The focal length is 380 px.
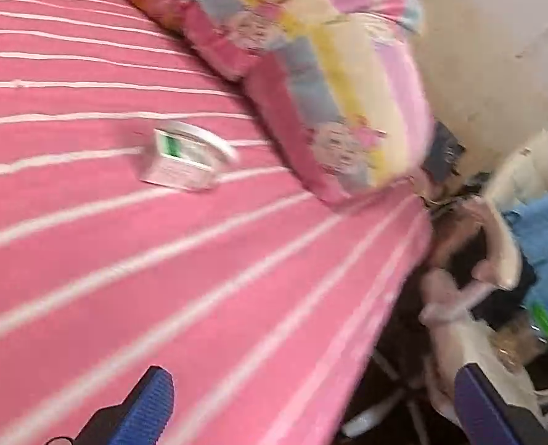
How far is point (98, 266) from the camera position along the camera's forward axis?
28.0 cm

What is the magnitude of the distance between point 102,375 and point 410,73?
701 millimetres

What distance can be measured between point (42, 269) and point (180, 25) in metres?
0.653

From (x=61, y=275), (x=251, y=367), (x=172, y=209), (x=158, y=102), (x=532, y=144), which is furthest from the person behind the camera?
(x=532, y=144)

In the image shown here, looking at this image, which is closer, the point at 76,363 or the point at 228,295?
the point at 76,363

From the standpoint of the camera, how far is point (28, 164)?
0.289 meters

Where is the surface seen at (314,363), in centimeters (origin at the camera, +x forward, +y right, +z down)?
(38.2, 4.1, 14.9)

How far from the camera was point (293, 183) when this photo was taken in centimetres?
65.2

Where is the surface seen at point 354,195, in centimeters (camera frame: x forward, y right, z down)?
(67.1, 14.2, -5.0)

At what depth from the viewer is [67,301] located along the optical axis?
240 millimetres

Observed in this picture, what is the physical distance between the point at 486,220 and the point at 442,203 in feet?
1.958

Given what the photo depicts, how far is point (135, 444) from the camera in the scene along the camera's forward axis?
8.1cm

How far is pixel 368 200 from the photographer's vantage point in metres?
0.844

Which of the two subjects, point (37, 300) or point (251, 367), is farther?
point (251, 367)

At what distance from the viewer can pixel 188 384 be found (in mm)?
259

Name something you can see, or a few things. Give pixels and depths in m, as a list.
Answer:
- bed (7, 174): 0.264 m

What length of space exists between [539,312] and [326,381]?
31.75 inches

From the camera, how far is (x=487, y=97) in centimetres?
149.3
